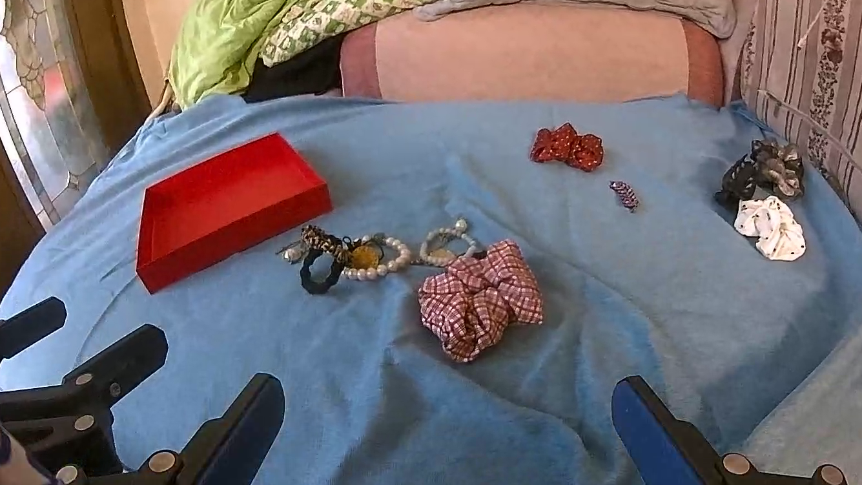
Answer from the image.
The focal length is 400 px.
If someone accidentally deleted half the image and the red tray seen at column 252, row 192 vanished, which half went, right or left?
left
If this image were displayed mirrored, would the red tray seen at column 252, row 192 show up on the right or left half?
right
